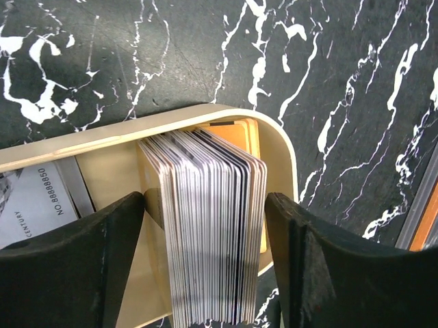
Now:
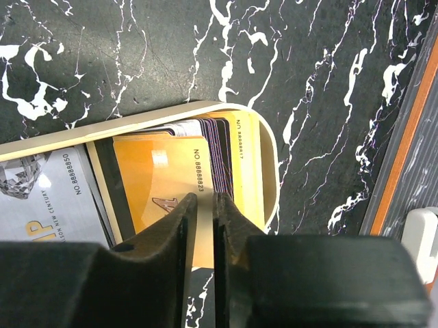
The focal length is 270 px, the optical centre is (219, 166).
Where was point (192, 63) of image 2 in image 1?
[220, 60]
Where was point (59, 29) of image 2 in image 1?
[69, 19]
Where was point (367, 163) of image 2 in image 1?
[408, 174]
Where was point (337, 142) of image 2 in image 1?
[376, 150]
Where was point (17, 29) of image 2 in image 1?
[21, 17]
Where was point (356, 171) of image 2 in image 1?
[395, 183]
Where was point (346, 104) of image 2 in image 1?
[389, 108]
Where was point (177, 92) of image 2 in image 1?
[202, 93]
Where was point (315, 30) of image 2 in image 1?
[360, 23]
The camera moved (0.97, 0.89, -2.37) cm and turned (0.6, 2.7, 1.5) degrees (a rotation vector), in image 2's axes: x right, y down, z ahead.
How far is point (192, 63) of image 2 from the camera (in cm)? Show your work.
In image 1: (220, 60)
Lens distortion: small
With the camera's turn undone = (220, 60) rotated by (-0.6, -2.7, -1.5) degrees = (205, 63)
Parallax in x = 205 − 192 = 13 px
Pixels from centre = 205 − 219 = -14 px
Depth = (focal length × move right − pixels from centre × move ahead) / parallax = (270 × 0.97 − (-14) × (-2.37)) / 13 = (261.9 − 33.18) / 13 = 228.72 / 13 = 17.6 cm
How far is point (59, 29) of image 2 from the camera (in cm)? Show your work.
In image 1: (69, 19)
Lens distortion: small
With the camera's turn undone = (69, 19) rotated by (-0.6, -2.7, -1.5) degrees = (49, 23)
Parallax in x = 49 − 59 = -10 px
Pixels from centre = 49 − 219 = -170 px
Depth = (focal length × move right − pixels from centre × move ahead) / parallax = (270 × 0.97 − (-170) × (-2.37)) / (-10) = (261.9 − 402.9) / (-10) = -141 / (-10) = 14.1 cm
